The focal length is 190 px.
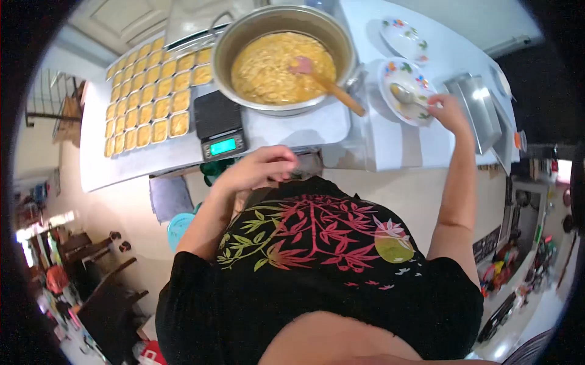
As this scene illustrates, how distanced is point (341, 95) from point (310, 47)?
26.8cm

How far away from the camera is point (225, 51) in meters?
0.31

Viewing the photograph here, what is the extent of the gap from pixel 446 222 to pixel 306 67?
47.0 centimetres

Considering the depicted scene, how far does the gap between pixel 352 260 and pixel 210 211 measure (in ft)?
0.74

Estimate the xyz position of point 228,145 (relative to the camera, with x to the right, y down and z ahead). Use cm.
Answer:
(-18.4, -11.3, 45.3)

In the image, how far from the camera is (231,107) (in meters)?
0.45

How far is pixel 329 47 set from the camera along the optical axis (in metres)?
0.40

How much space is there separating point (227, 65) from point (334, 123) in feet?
1.03

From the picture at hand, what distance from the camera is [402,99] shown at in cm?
37.0

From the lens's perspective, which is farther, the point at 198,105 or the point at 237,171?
the point at 198,105

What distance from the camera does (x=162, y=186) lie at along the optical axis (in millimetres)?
1128

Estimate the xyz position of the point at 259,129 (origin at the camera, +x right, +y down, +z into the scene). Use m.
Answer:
(-0.106, -0.159, 0.468)

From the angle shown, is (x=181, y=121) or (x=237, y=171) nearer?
(x=237, y=171)

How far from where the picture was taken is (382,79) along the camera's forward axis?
0.33 meters

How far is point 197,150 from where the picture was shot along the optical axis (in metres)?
0.45

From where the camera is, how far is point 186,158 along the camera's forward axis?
46.8 cm

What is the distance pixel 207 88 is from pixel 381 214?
565 millimetres

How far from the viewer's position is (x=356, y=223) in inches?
9.09

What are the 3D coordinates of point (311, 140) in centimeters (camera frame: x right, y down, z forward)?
(3.1, -13.2, 49.4)

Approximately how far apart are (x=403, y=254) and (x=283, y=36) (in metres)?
0.56
